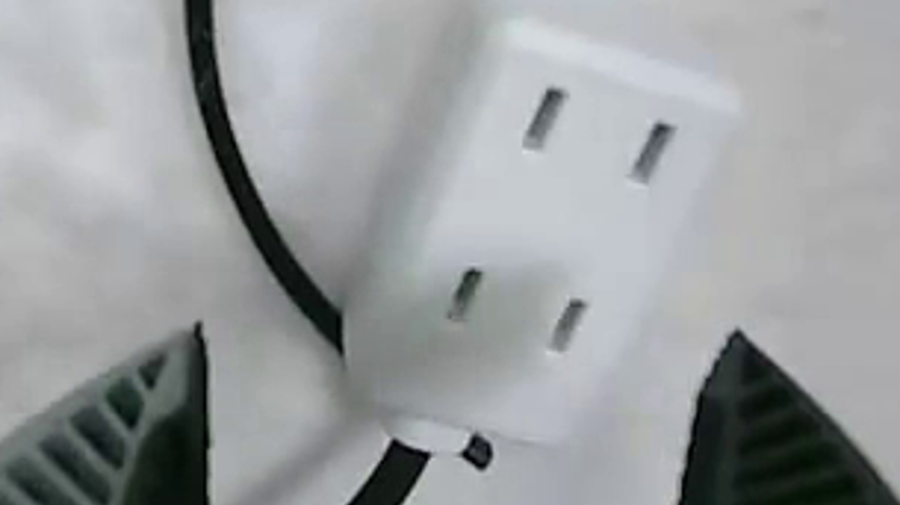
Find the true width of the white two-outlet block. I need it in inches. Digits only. 1.2
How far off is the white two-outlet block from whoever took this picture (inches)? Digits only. 5.7
